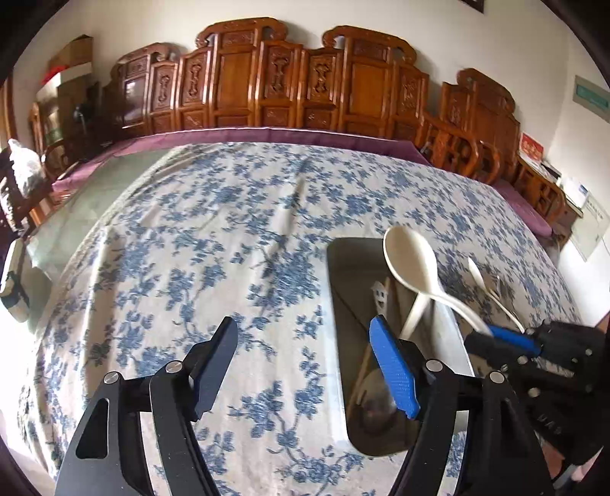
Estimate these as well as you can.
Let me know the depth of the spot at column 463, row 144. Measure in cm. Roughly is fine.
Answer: The spot at column 463, row 144 sits about 70 centimeters away.
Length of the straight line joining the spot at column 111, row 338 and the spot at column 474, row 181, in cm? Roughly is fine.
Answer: roughly 94 centimeters
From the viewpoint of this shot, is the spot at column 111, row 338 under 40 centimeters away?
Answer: Yes.
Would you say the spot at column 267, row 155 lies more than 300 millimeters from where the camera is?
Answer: Yes.
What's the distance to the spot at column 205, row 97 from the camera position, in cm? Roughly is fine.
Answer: Estimated at 98 centimeters.
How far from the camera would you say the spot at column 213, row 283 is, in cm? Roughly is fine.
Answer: It's roughly 26 centimeters from the lens.
